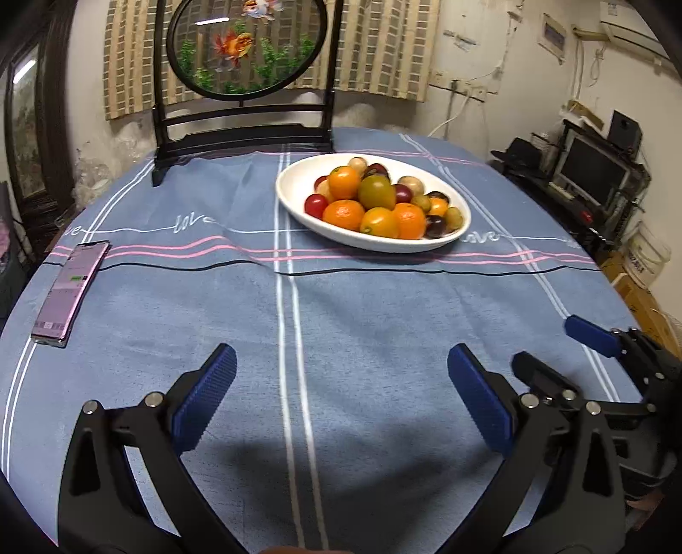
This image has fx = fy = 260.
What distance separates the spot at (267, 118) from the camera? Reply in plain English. Seen from the camera, the spot at (267, 118) lies at a depth of 97.3 centimeters.
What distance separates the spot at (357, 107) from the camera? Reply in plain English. Seen from the camera, the spot at (357, 107) lies at a depth of 99.5 centimeters.
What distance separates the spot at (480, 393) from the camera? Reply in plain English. Seen from the camera, the spot at (480, 393) lies at a depth of 7.6 centimeters.
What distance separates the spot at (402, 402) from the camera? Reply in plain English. Seen from the camera, the spot at (402, 402) lies at a depth of 16.0 centimeters.
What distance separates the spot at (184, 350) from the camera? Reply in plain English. Seen from the camera, the spot at (184, 350) lies at a depth of 16.9 centimeters.
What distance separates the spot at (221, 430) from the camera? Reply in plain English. Seen from the camera, the spot at (221, 430) lies at a depth of 13.2 centimeters.
